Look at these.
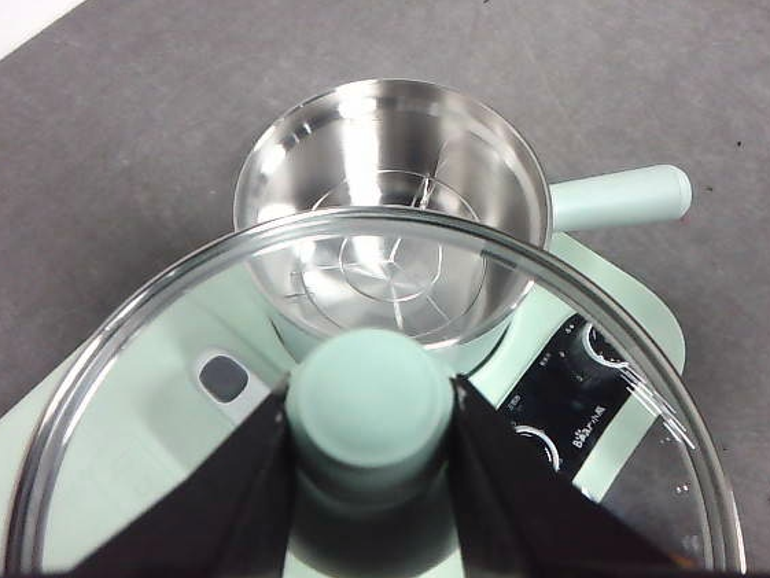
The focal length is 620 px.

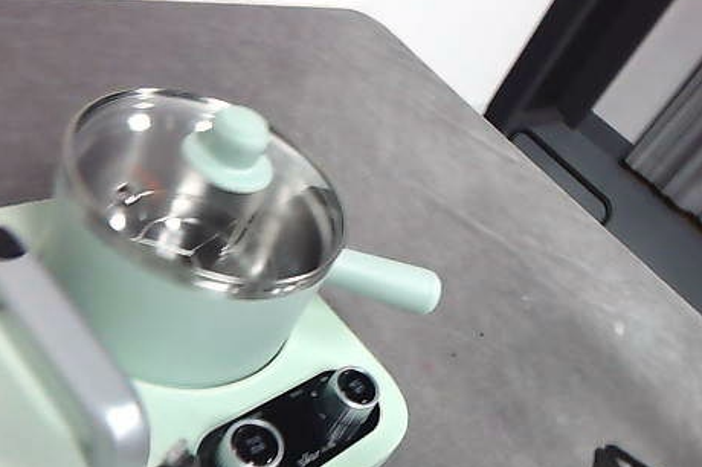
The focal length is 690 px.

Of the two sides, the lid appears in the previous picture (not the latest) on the left.
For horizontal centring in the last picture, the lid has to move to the right.
